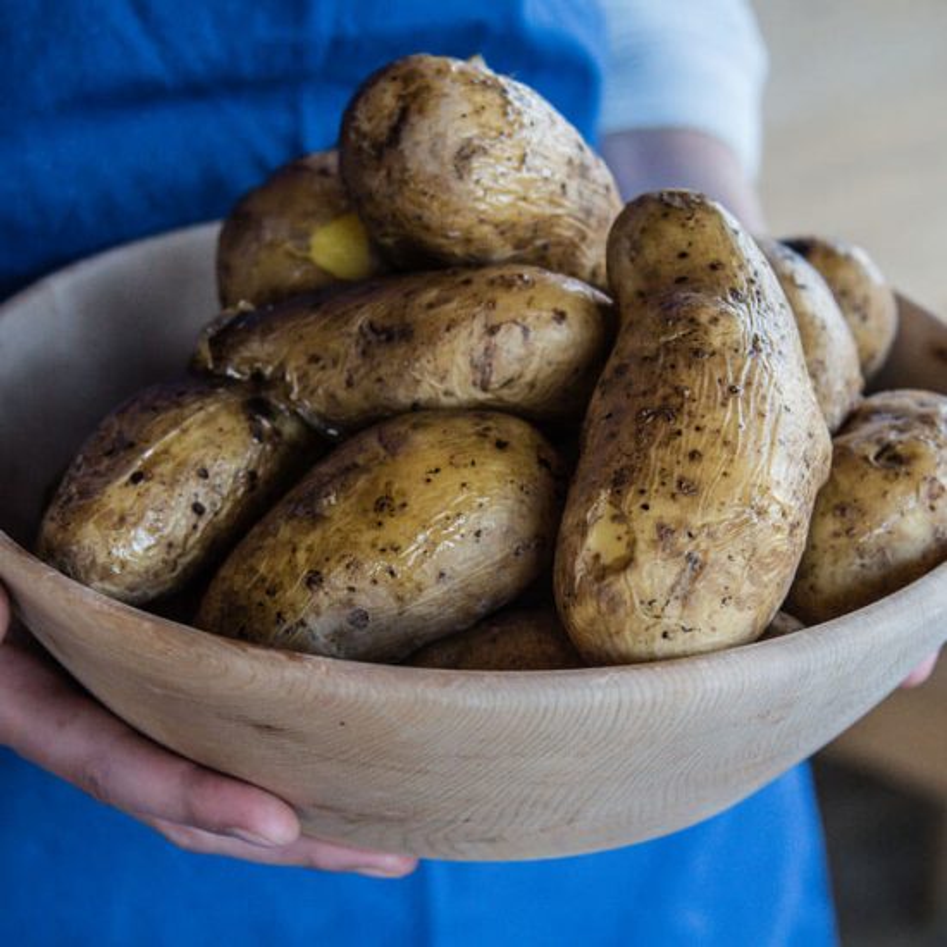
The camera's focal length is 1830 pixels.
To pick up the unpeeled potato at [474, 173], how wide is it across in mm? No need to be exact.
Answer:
56 mm
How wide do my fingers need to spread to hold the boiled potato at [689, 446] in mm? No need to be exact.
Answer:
59 mm
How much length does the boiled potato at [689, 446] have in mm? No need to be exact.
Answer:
110 mm
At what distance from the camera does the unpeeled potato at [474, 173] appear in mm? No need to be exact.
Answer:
498 mm
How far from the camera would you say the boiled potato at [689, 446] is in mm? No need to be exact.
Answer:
440 mm
